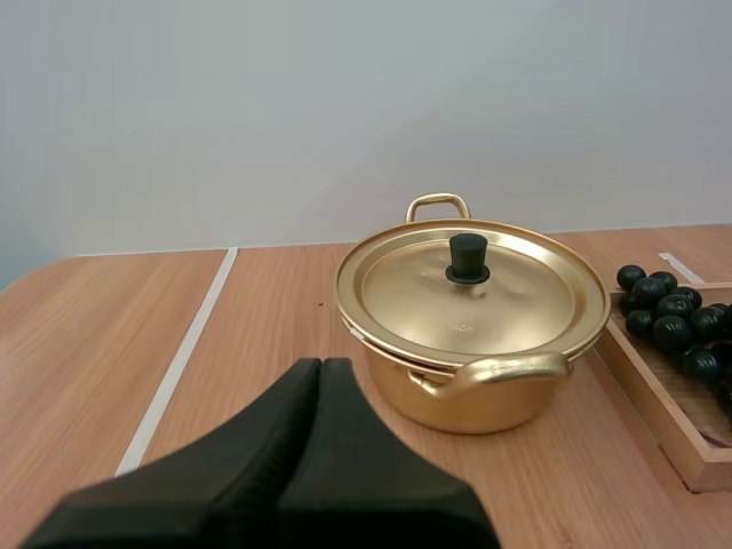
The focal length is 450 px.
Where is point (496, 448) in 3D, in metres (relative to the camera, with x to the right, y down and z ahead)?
(0.073, 0.105, 0.263)

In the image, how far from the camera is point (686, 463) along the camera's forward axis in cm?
23.7

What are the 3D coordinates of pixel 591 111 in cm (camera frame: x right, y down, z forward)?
(21.2, -15.8, 43.1)

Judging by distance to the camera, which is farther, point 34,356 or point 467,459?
point 34,356

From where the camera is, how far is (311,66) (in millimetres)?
404

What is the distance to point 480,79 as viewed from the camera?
413 mm

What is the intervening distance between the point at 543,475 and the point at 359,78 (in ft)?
1.157

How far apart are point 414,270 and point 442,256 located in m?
0.027

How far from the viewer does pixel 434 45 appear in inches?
15.60

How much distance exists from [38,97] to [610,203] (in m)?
0.583

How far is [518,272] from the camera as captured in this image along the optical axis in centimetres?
29.1

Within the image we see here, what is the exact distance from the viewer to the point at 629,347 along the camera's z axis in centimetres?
29.7

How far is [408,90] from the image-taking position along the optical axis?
1.369 feet

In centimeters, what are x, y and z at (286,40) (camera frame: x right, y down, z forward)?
(-7.8, -20.6, 39.1)

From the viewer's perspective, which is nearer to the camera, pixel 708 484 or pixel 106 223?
pixel 708 484

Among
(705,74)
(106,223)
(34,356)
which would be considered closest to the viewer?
(34,356)

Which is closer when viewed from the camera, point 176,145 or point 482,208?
point 176,145

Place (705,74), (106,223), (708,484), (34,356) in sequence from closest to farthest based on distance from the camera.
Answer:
(708,484) < (34,356) < (705,74) < (106,223)

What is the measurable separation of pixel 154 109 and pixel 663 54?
1.568 feet

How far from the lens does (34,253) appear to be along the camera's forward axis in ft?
1.641

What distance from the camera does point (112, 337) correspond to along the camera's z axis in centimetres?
37.1

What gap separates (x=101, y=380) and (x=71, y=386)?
0.067 ft

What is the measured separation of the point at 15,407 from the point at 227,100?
0.301 metres
